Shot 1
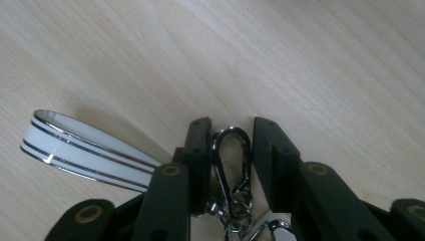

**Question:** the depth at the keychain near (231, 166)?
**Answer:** 4.1 inches.

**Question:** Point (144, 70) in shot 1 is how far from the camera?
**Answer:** 4.5 inches.

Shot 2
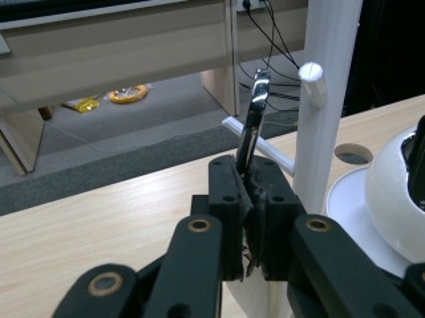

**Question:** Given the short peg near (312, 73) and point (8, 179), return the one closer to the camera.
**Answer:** The short peg near (312, 73).

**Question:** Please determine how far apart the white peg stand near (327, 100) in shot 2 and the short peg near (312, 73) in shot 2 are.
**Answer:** 0.7 inches.

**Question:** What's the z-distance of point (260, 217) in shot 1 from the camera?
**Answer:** 4.3 inches.

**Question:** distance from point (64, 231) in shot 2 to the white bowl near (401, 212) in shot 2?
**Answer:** 13.0 inches.

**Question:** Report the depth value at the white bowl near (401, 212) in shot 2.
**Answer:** 8.1 inches.

